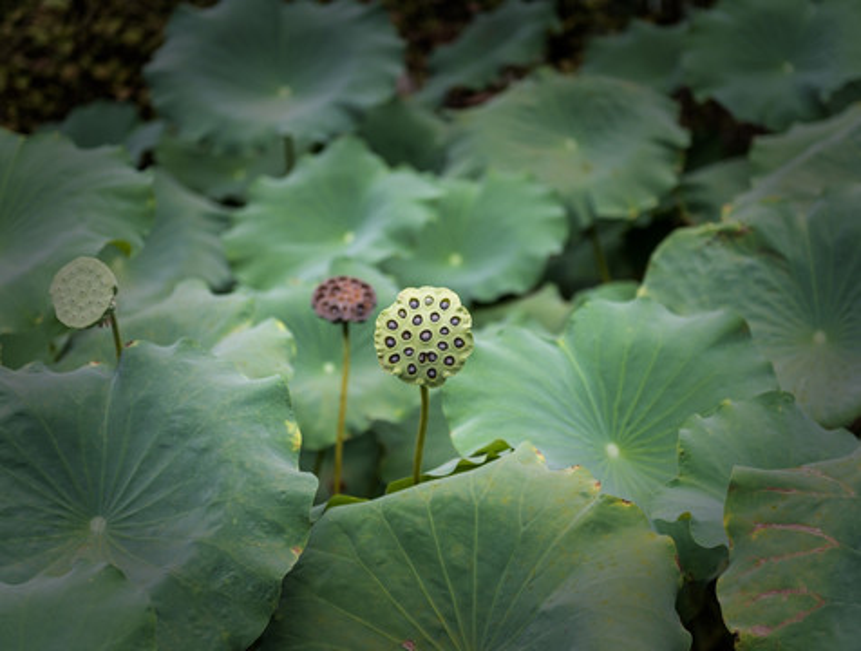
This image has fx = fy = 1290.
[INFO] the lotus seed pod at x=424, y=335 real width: 0.3 feet
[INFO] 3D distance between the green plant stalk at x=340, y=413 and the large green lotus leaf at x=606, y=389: 1.0 feet
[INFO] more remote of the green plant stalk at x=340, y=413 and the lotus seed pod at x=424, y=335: The green plant stalk
